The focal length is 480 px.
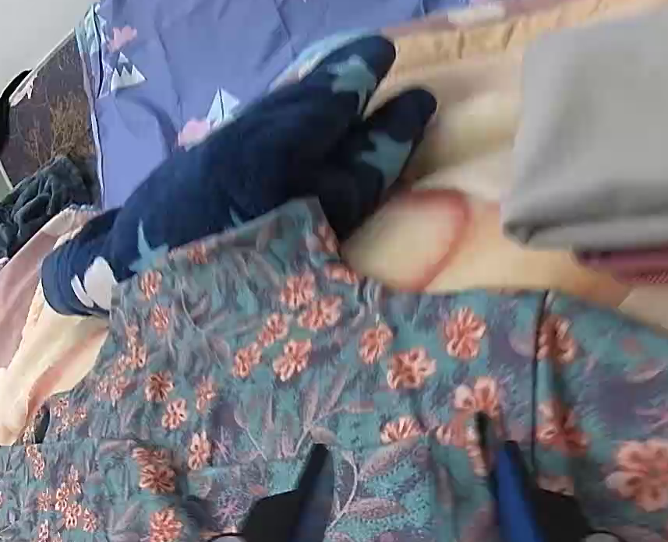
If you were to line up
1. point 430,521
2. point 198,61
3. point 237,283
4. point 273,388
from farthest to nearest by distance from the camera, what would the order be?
1. point 198,61
2. point 237,283
3. point 273,388
4. point 430,521

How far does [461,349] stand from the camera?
0.479ft

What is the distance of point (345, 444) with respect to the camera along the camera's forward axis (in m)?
0.151

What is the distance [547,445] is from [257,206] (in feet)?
0.540

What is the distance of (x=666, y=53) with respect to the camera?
131 millimetres

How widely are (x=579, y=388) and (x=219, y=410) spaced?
0.148 metres

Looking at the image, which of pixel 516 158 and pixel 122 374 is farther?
pixel 122 374

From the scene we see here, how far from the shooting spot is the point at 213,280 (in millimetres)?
235

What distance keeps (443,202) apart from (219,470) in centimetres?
16.2

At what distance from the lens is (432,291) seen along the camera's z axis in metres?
0.173

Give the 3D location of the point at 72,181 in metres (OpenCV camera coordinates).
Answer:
(-0.655, -0.236, 1.045)

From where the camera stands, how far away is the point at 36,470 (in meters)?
0.255

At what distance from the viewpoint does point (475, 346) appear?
143 mm

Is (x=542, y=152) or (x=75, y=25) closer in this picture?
(x=542, y=152)

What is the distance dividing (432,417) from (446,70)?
344 mm

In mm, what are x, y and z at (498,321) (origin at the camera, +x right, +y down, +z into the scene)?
(52, 15, 143)

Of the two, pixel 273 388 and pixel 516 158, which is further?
pixel 273 388

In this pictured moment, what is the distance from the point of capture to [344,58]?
292 millimetres

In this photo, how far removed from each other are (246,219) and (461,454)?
0.490 ft

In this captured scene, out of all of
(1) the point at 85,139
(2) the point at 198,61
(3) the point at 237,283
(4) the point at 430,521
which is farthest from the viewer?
(1) the point at 85,139

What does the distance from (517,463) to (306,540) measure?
0.166ft

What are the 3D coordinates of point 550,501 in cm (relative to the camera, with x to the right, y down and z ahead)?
(4.2, 4.6, 7.9)

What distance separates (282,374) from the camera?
0.621 ft
